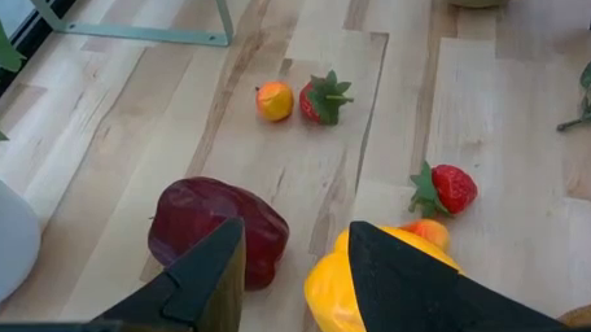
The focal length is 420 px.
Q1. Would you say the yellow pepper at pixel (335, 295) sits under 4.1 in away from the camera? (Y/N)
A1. N

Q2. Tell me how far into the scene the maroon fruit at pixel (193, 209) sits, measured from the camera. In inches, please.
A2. Approximately 9.3 in.

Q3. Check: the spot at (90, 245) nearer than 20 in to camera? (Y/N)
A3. Y

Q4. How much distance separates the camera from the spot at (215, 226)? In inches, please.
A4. Depth: 9.2 in.

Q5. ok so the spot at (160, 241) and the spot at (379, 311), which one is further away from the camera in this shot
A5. The spot at (160, 241).

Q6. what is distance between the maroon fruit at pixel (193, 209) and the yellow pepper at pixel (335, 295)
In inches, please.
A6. Roughly 3.6 in in a straight line.

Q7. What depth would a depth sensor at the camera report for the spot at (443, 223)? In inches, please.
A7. The spot at (443, 223) sits about 11.1 in away.

